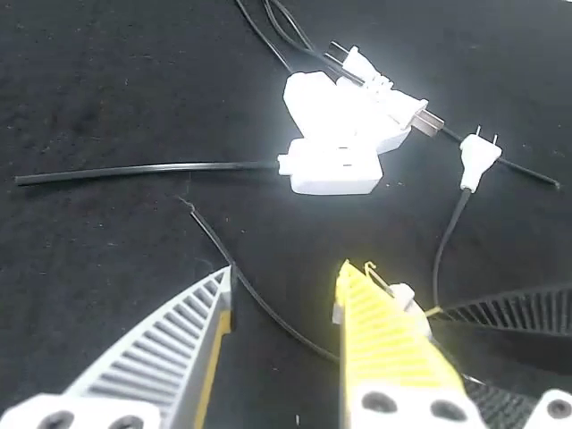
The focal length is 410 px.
How far does the outlet socket located at 332,172 lie from the point of view of this shot, in metres? Round it. Leave out the unit.
0.22
Compared with point 433,97, is point 565,315 farther from the camera?
no
Tell me: point 43,130 or point 194,395, which is nearer the camera?
point 194,395
what is distance between point 466,85 and the outlet socket located at 332,172
Use metres. Round it. Leave out the unit.
0.16
From where this photo was taken, how far away is point 122,136, in metres? Round it. Leave out the unit.
0.23
Judging from the image, how far is point 185,263 from point 194,395, in metres? Round it. Leave out the unit.
0.11
